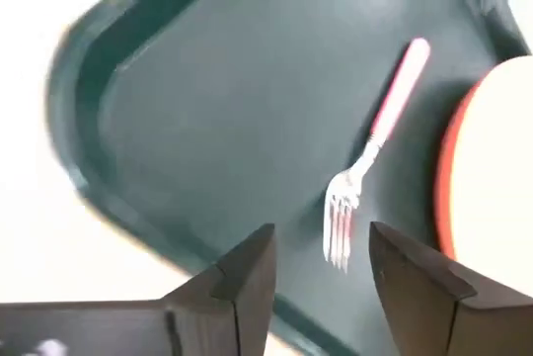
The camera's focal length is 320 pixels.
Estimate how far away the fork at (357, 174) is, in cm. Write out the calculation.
True size ≈ 17.6 cm
Edges: (325, 259), (406, 47)
Size in pixels = sqrt((406 - 325)^2 + (259 - 47)^2) = 227 px
Distance = focal length * true size / size in pixels = 320 * 17.6 / 227 = 24.8 cm
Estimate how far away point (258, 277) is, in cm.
7.3
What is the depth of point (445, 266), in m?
0.072
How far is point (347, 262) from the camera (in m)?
0.227
